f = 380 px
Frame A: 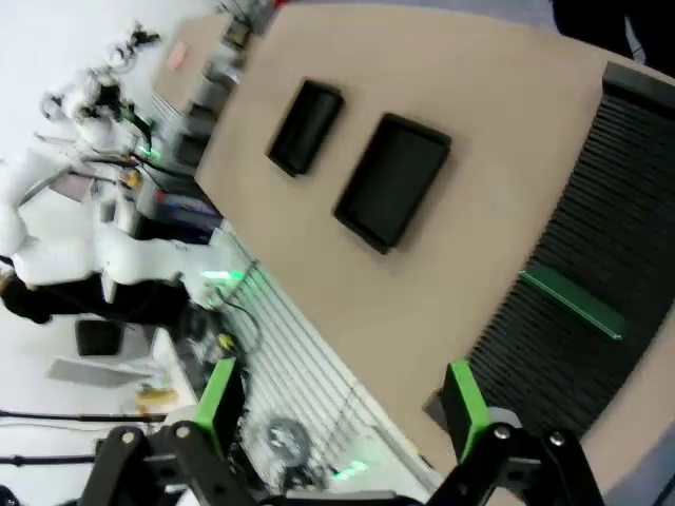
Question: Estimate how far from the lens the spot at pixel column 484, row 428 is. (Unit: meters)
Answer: 0.094m

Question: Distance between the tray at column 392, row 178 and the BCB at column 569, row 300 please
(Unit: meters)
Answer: 0.329m

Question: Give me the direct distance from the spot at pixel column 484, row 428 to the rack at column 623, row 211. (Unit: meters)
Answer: 0.367m

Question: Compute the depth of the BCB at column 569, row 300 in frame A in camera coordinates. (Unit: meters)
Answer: 0.336m

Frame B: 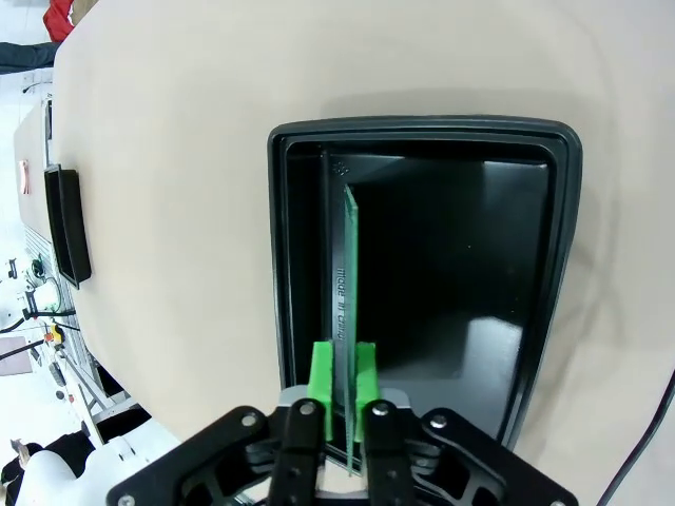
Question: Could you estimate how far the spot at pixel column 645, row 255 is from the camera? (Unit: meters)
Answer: 0.117m

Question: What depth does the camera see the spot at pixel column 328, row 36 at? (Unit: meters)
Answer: 0.177m

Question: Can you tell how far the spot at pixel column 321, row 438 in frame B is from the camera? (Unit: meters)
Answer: 0.091m

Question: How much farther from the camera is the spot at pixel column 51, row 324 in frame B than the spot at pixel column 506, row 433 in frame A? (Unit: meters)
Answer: 1.373m

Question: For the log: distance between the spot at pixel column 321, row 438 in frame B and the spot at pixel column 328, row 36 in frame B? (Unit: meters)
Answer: 0.188m

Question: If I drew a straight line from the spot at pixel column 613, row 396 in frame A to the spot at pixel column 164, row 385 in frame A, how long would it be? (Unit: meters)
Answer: 1.397m

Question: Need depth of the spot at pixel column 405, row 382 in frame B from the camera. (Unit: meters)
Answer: 0.199m

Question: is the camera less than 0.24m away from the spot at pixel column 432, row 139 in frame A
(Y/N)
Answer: N

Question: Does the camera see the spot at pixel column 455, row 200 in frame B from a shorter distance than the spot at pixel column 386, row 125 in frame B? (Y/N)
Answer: N

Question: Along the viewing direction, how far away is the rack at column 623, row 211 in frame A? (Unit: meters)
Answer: 0.322m

